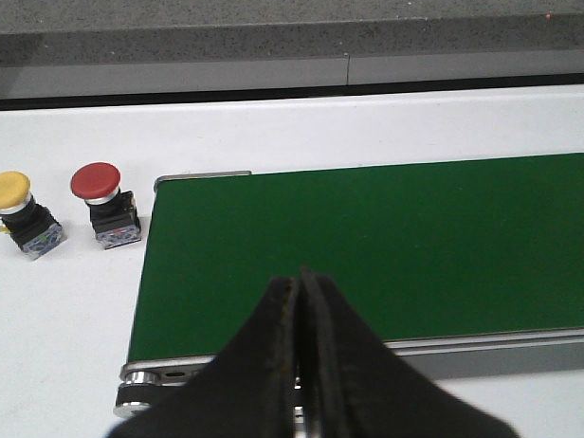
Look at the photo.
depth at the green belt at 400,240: 33.6 centimeters
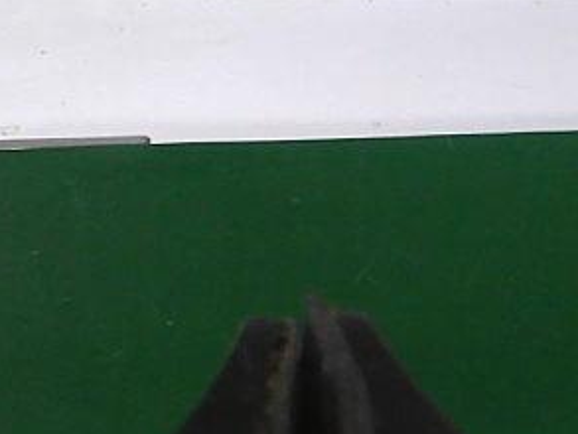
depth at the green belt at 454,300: 34.0 centimeters
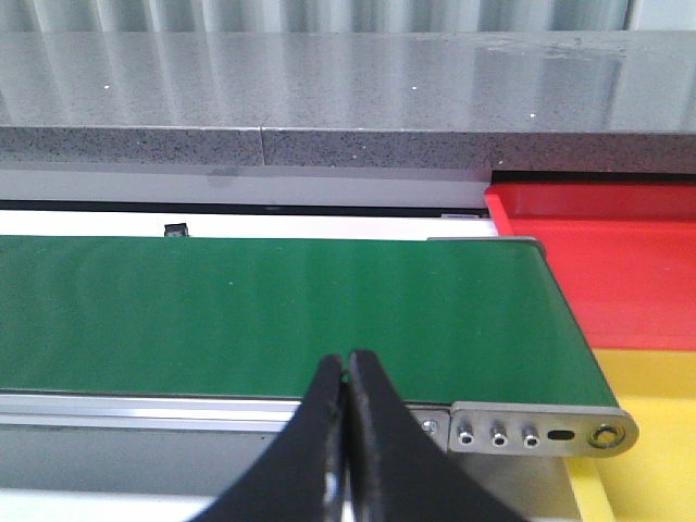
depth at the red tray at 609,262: 46.5 centimeters
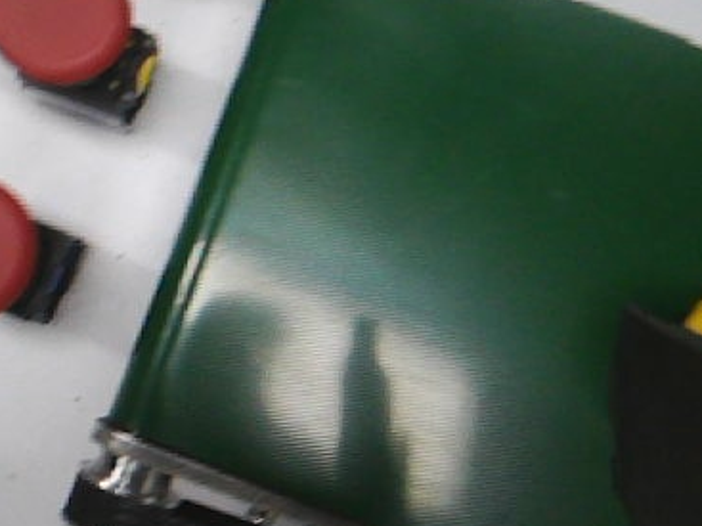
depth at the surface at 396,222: 24.4 centimeters
